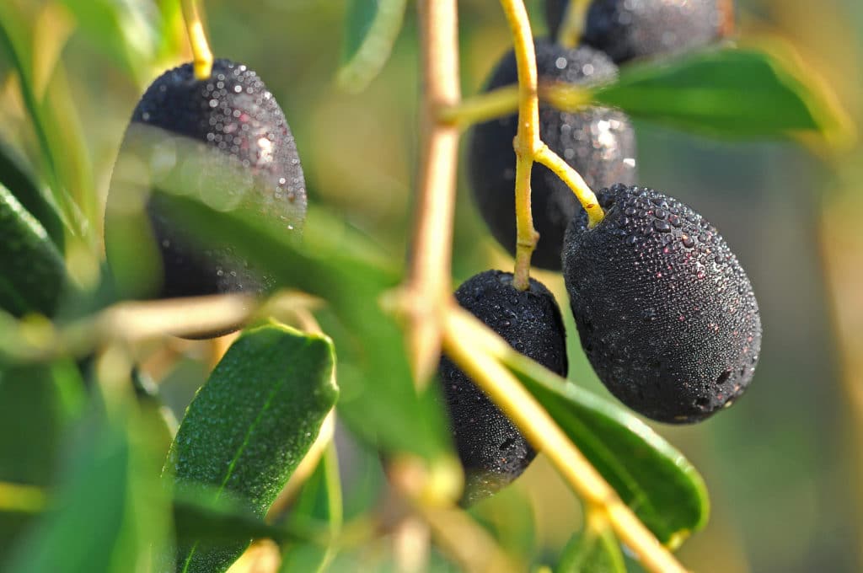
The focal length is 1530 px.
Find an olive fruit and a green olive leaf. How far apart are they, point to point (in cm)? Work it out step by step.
Olive fruit: at (204, 167), depth ~ 13.8 cm
Green olive leaf: at (731, 96), depth ~ 11.8 cm
Offset in the image plane ~ 4.4 cm
Depth offset = 13.8 - 11.8 = 2.0 cm
Distance = sqrt(offset in the image plane**2 + depth offset**2) = sqrt(4.4**2 + 2.0**2) = 4.8 cm
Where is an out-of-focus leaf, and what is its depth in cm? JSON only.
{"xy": [318, 275], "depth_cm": 11.6}
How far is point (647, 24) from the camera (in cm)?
20.1
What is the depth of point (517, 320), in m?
0.159
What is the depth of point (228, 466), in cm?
14.8
